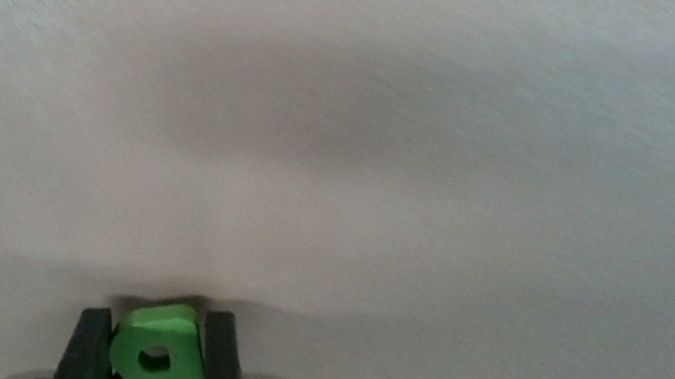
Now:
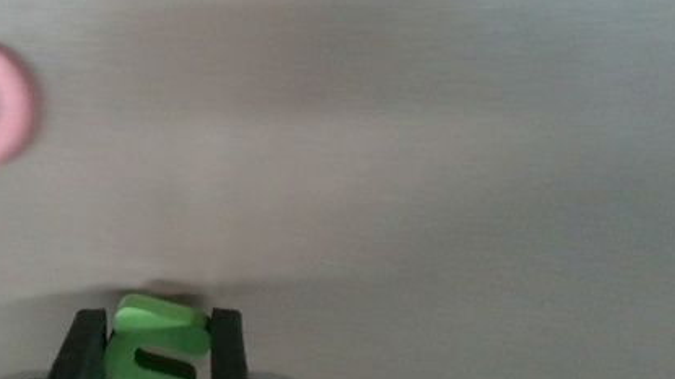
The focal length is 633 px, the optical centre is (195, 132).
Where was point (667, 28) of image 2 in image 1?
[565, 331]
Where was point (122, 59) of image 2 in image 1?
[47, 236]
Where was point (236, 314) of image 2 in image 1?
on the gripper
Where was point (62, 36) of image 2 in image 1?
out of view
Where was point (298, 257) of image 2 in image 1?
out of view
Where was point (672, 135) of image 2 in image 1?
out of view
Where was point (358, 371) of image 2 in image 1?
out of view
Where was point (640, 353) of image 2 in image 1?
out of view
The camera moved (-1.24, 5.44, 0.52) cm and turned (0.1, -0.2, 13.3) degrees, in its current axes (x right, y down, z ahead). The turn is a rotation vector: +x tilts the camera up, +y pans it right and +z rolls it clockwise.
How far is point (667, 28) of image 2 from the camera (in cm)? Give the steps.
In image 1: (565, 331)
Lens distortion: small
Without the rotation = (565, 331) rotated by (-0.1, 0.2, -13.3) degrees = (604, 242)
Parallax in y = 242 − 28 = 214 px
Pixels from centre = 242 − 132 = 110 px
Depth = (focal length × move down − pixels from centre × move ahead) / parallax = (633 × 5.44 − 110 × 0.52) / 214 = (3443.52 − 57.2) / 214 = 3386.32 / 214 = 15.8 cm
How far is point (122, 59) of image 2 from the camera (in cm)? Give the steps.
In image 1: (47, 236)
Lens distortion: small
Without the rotation = (47, 236) rotated by (-0.1, 0.2, -13.3) degrees = (77, 268)
Parallax in y = 268 − 59 = 209 px
Pixels from centre = 268 − 132 = 136 px
Depth = (focal length × move down − pixels from centre × move ahead) / parallax = (633 × 5.44 − 136 × 0.52) / 209 = (3443.52 − 70.72) / 209 = 3372.8 / 209 = 16.1 cm
